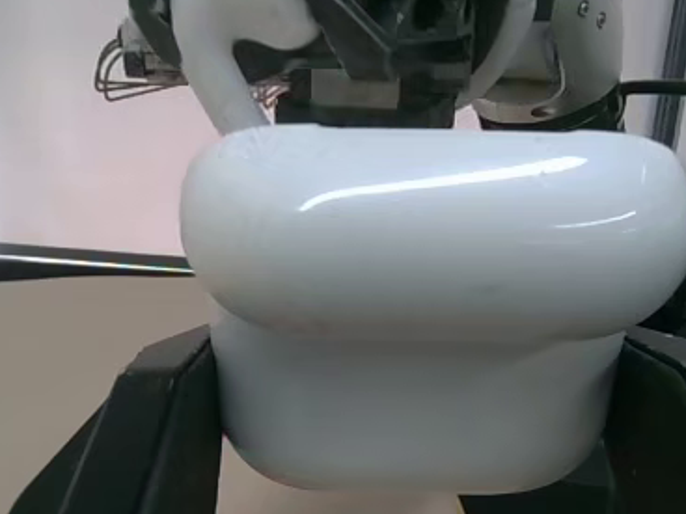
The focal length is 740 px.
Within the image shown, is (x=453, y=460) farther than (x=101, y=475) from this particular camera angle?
Yes

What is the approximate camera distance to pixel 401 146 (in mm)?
78

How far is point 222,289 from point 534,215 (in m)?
0.032

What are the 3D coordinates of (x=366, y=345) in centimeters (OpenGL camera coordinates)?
(0.3, -1.0, -8.4)

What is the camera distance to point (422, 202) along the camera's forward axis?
2.85 inches

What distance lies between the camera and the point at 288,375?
86 millimetres

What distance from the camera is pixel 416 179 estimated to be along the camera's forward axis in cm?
7.4

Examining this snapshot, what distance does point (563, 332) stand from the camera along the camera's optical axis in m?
0.076

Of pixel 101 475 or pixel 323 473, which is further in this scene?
pixel 323 473

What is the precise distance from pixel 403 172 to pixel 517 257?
14mm

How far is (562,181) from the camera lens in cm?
7.3

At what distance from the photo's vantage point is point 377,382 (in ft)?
0.284

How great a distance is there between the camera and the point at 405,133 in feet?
0.265

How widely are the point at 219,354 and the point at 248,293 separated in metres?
0.020

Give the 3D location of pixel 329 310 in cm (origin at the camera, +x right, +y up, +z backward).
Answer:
(-0.1, -0.5, -7.4)

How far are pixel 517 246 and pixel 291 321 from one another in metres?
0.024

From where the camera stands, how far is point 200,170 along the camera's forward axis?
79mm

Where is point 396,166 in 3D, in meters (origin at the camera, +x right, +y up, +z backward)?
(0.005, 0.009, -0.075)

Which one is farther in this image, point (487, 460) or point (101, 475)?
point (487, 460)
